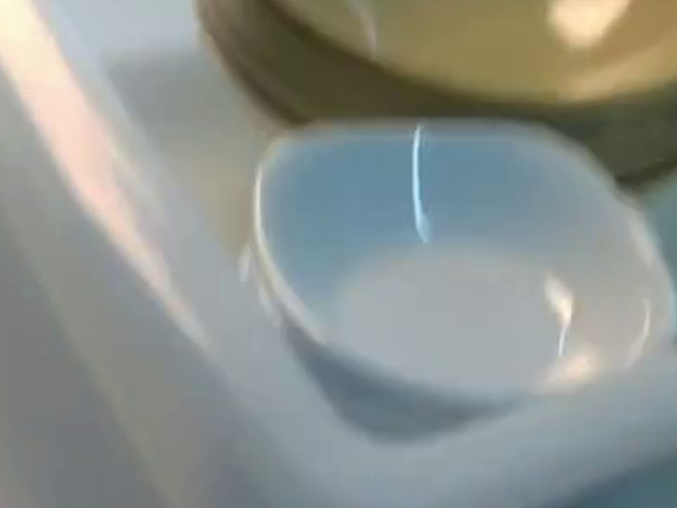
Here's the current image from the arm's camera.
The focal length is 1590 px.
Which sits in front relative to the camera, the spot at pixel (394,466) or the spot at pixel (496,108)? The spot at pixel (394,466)
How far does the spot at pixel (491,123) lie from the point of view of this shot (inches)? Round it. 22 inches
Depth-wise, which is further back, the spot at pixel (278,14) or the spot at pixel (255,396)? The spot at pixel (278,14)
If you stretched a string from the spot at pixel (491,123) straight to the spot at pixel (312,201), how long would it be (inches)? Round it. 3 inches
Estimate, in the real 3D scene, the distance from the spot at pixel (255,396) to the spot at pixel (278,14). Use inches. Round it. 8 inches
